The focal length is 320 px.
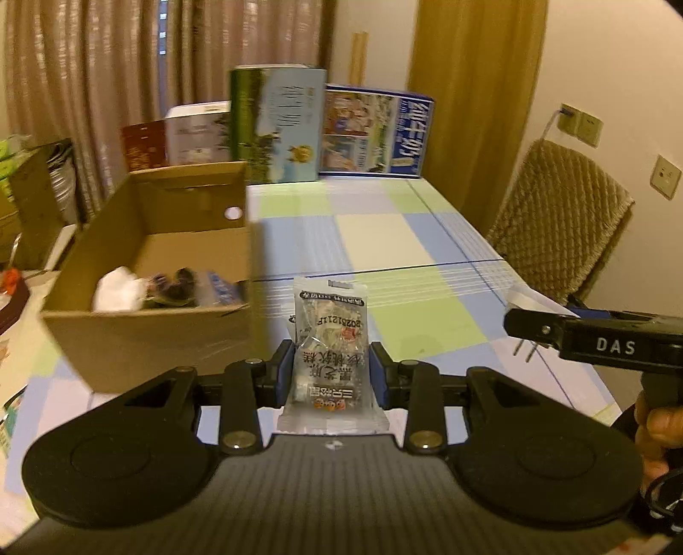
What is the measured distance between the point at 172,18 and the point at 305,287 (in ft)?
5.128

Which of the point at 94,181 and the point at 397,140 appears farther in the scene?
the point at 94,181

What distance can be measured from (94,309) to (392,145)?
72.4 cm

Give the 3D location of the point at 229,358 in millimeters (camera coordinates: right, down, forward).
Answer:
(-95, 81, 275)

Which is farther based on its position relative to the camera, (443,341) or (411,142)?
(411,142)

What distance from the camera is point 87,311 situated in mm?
293

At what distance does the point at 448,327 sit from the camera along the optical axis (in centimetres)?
42.2

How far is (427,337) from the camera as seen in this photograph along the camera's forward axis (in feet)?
1.331

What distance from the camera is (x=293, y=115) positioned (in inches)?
24.63

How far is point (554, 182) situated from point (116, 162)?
192.9 centimetres

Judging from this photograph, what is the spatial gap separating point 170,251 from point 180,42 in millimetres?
1246

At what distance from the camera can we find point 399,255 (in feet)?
1.793

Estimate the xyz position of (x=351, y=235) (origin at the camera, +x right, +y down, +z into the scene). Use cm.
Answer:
(3.3, -6.3, 58.0)

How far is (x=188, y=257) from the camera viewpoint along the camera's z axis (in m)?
0.487

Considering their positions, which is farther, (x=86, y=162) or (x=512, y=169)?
(x=86, y=162)

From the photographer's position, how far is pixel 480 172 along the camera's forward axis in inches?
39.37

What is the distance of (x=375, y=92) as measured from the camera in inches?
26.05

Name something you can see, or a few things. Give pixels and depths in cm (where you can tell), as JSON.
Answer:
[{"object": "clear snack packet", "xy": [331, 342]}, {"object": "checked tablecloth", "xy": [384, 239], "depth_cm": 57.9}, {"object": "open cardboard box", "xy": [150, 325], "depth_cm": 22.8}, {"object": "quilted cover", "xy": [559, 222], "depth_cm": 78.4}]
